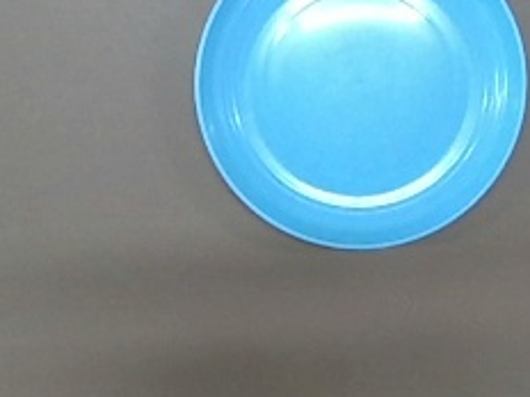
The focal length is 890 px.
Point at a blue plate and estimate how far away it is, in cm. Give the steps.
Position in the image: (359, 80)
Opposite edges: (195, 84), (526, 84)
Apparent size = 526 − 195 = 331 px
Physical size ≈ 19.7 cm
Distance from the camera = focal length × physical size / apparent size = 890 × 19.7 / 331 = 53.0 cm
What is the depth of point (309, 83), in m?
0.543
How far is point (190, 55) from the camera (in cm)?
55.0
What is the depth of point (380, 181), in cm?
54.7
